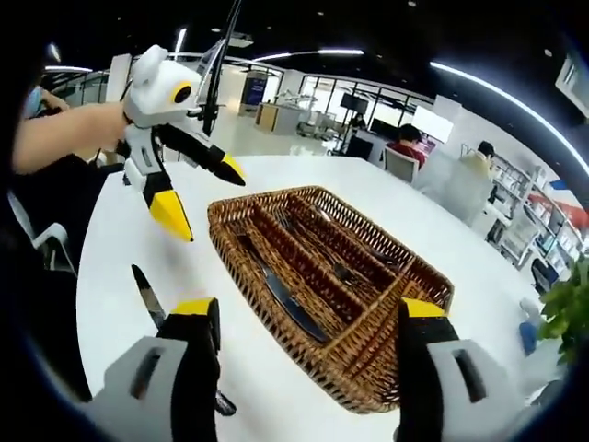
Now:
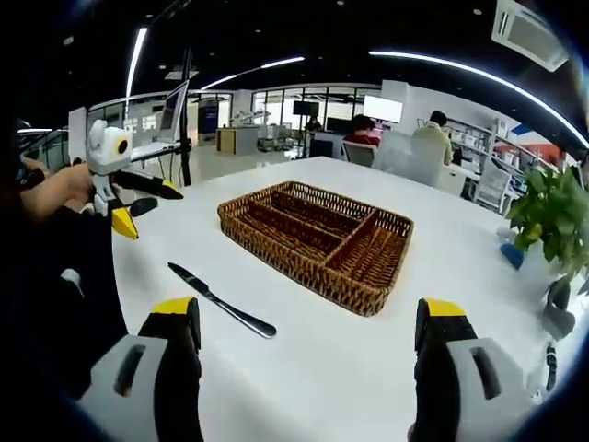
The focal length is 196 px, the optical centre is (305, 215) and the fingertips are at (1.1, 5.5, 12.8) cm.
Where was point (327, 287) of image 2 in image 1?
[321, 375]
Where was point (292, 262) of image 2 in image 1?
[283, 325]
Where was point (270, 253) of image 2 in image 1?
[258, 297]
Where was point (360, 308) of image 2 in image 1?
[354, 409]
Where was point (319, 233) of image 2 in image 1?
[335, 287]
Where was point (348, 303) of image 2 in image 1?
[341, 399]
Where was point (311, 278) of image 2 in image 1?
[303, 357]
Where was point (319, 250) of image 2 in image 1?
[328, 306]
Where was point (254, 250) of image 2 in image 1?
[239, 281]
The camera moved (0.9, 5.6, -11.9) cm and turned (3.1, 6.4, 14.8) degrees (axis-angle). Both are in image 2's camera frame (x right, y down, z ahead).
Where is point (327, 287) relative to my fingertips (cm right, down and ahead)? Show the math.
Same point in image 1: (321, 375)
Lens distortion: too large to triangulate
Depth: about 25.4 cm
Right of the camera: about 3.0 cm
Down from the camera: about 10.0 cm
Offset = (right, down, depth) - fingertips = (3.0, 10.0, 25.4) - (1.1, 5.5, 12.8) = (1.9, 4.5, 12.6) cm
Between the fingers? no
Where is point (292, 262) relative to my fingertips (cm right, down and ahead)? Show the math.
Same point in image 1: (283, 325)
Lens distortion: too large to triangulate
Depth: about 28.0 cm
Right of the camera: about -1.9 cm
Down from the camera: about 7.0 cm
Offset = (right, down, depth) - fingertips = (-1.9, 7.0, 28.0) - (1.1, 5.5, 12.8) = (-3.0, 1.5, 15.2) cm
Between the fingers? no
